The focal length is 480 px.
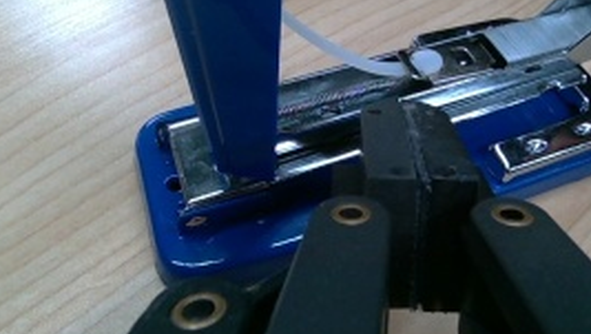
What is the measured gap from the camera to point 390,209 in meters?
0.073

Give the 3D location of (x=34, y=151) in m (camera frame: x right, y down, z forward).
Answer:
(-0.069, -0.004, 0.135)

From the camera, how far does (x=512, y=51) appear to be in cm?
11.6

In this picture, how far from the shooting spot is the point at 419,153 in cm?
7.8

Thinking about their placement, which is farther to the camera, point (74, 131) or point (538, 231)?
point (74, 131)

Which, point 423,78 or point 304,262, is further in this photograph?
point 423,78

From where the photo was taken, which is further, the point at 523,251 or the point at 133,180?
the point at 133,180

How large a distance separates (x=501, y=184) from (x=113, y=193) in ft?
0.326

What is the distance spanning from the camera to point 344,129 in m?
0.108

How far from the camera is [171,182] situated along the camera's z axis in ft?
0.391

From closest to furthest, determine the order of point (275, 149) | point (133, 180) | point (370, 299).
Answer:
1. point (370, 299)
2. point (275, 149)
3. point (133, 180)

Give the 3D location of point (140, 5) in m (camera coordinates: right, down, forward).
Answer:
(-0.054, -0.057, 0.171)

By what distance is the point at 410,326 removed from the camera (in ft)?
0.348

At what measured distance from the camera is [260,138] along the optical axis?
0.314ft

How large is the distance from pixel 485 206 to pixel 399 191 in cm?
1.3

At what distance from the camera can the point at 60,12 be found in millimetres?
167

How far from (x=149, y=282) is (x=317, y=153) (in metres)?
0.048

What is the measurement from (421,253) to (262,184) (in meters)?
0.046

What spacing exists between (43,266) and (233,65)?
0.073 meters

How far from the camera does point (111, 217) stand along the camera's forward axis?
124mm

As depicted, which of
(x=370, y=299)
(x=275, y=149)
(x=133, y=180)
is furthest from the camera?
(x=133, y=180)

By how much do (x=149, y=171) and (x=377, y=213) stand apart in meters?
0.071

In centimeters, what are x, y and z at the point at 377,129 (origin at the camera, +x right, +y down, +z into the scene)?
(1.5, -0.7, 8.6)
